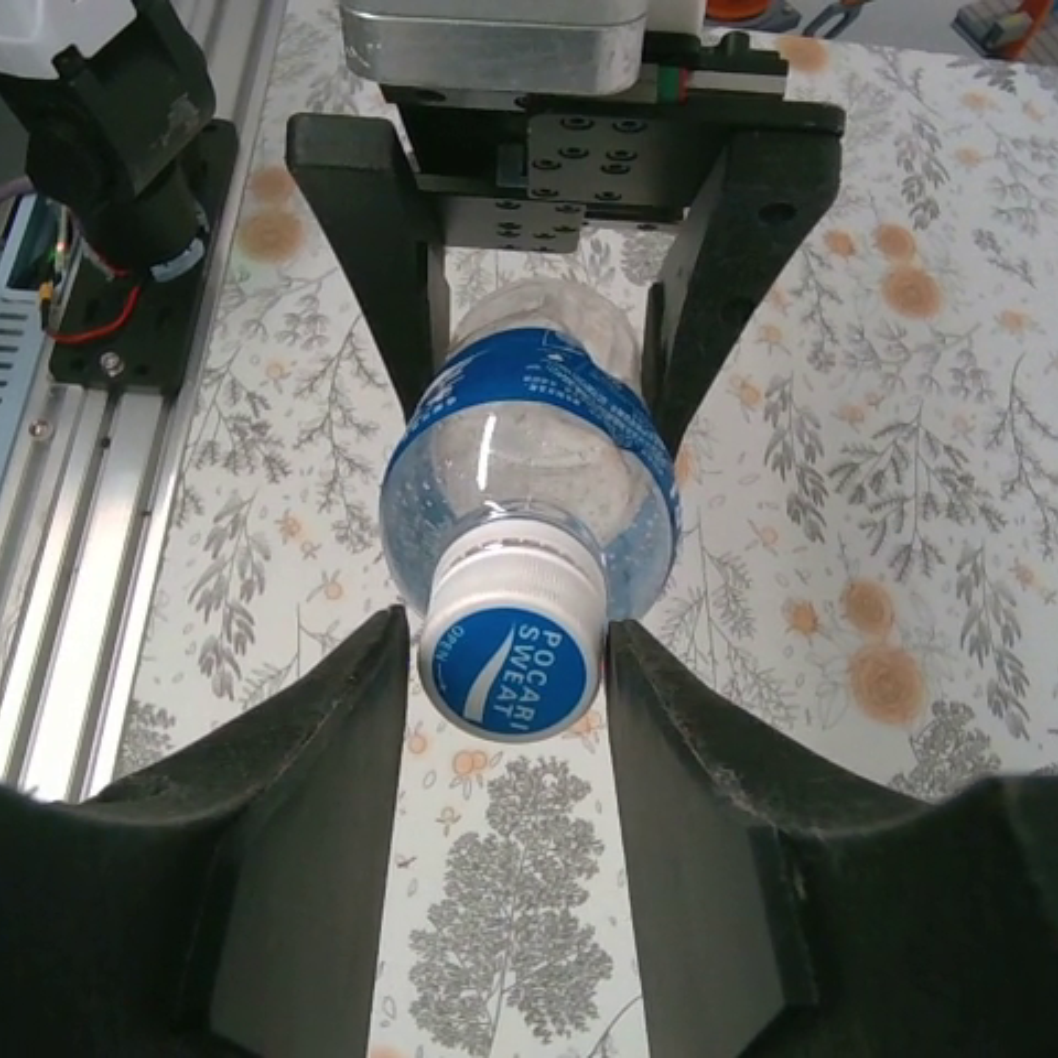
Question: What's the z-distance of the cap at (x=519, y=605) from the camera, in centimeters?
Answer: The cap at (x=519, y=605) lies at roughly 13.2 centimeters from the camera.

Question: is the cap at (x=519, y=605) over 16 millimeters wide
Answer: Yes.

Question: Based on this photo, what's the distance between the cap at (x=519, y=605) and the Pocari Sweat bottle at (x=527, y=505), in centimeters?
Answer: The distance from the cap at (x=519, y=605) to the Pocari Sweat bottle at (x=527, y=505) is 3.0 centimeters.

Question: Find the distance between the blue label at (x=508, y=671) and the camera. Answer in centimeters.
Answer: The blue label at (x=508, y=671) sits 13.6 centimeters from the camera.

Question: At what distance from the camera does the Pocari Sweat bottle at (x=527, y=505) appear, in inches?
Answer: From where the picture was taken, the Pocari Sweat bottle at (x=527, y=505) is about 6.2 inches away.

